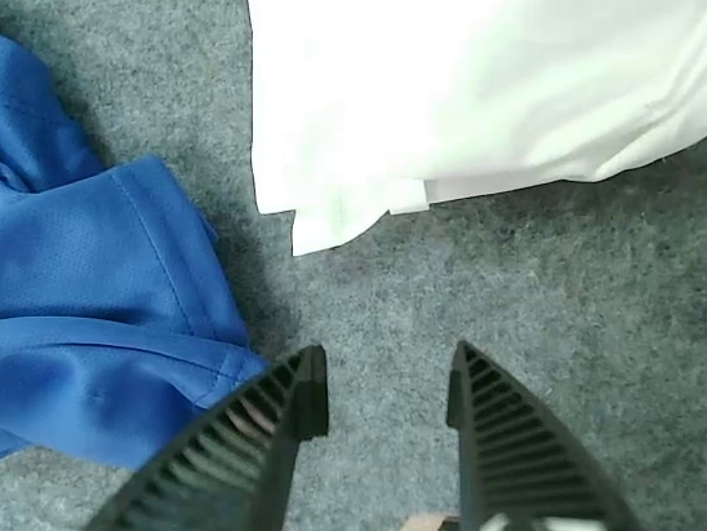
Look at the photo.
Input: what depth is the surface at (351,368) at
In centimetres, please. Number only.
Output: 22.1
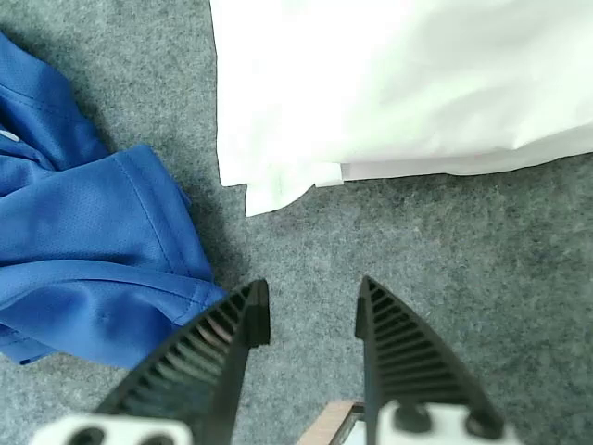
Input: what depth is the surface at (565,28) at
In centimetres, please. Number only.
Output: 18.3
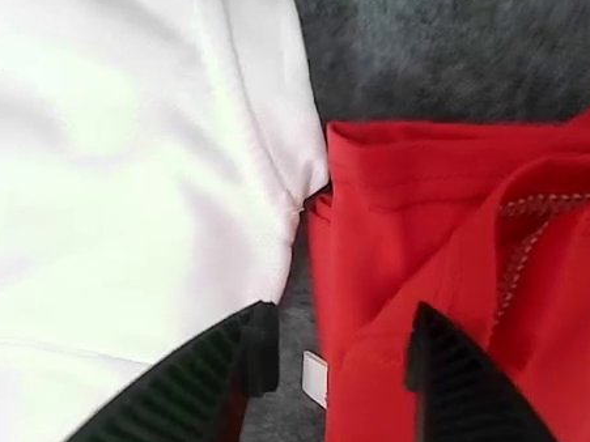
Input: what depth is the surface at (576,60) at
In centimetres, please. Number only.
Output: 17.4
